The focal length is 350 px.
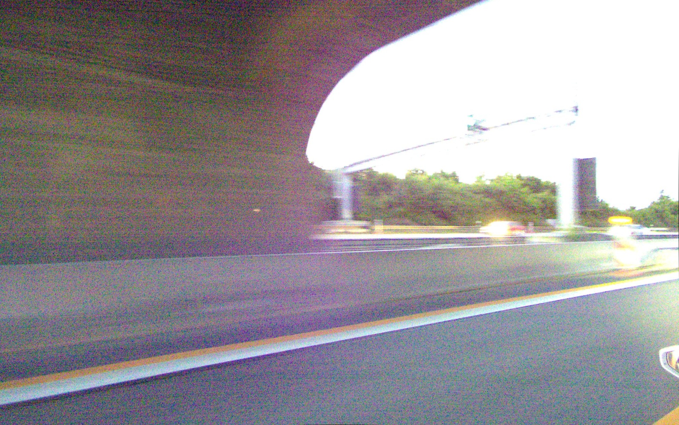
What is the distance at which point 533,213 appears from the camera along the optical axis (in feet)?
172

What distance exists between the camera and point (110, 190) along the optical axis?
6391 millimetres

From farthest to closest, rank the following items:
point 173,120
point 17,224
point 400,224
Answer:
point 400,224 > point 173,120 > point 17,224

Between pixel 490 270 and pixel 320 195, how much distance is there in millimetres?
4192

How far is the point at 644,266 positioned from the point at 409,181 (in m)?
34.6

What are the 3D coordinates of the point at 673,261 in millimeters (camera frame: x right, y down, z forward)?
(10509, 1423, 11028)

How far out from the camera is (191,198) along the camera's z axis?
7.07 meters

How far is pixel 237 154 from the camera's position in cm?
754

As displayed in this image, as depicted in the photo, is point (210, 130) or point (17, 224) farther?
point (210, 130)

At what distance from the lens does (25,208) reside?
579 cm

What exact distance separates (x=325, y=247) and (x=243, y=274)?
379 cm

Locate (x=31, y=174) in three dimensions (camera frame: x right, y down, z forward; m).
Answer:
(-5.22, -0.65, 5.84)

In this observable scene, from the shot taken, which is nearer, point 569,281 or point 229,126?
point 229,126

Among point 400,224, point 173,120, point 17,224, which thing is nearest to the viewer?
point 17,224

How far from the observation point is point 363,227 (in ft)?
109

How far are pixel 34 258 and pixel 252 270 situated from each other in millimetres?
3866

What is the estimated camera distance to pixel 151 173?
6725 mm

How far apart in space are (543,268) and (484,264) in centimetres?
215

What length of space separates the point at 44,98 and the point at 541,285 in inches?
399

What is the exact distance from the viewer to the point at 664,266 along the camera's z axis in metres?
10.8

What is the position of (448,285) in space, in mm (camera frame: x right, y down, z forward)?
(2036, 1291, 6681)

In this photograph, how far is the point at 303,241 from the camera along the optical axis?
27.0 feet

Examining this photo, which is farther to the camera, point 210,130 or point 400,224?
point 400,224
